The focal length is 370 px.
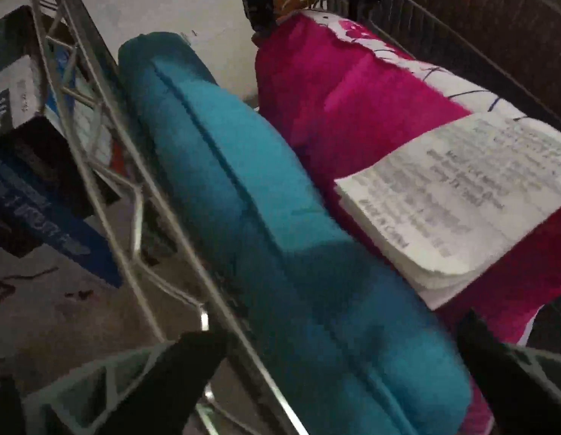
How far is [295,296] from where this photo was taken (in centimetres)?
16.6

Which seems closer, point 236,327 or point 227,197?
point 236,327

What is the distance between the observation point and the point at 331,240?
18.7 centimetres

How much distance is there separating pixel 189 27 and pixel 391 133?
979 mm

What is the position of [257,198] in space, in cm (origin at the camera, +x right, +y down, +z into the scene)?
(-1.4, -1.1, 21.2)

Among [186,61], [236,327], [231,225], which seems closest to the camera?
[236,327]

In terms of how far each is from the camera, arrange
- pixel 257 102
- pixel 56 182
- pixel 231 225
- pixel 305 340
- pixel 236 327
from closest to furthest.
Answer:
1. pixel 236 327
2. pixel 305 340
3. pixel 231 225
4. pixel 56 182
5. pixel 257 102

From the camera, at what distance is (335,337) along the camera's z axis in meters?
0.15

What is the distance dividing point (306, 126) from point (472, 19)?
0.25 m

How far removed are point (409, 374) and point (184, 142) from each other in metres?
0.21

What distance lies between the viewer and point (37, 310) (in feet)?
1.29

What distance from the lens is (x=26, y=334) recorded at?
0.41 m

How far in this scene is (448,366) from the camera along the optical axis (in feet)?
0.46

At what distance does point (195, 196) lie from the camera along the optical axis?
0.24 m

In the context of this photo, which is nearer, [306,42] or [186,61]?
[306,42]

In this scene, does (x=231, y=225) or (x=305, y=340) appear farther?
(x=231, y=225)

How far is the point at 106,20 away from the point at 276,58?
108.1 cm

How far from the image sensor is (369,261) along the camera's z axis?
17.8cm

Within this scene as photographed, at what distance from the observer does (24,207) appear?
29.8 centimetres

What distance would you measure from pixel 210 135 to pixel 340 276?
0.14 m

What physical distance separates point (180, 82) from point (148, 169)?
0.592ft

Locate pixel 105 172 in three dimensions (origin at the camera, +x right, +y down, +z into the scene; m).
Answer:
(-0.077, -0.020, 0.167)

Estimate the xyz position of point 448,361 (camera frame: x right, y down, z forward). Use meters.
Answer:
(0.070, 0.061, 0.142)
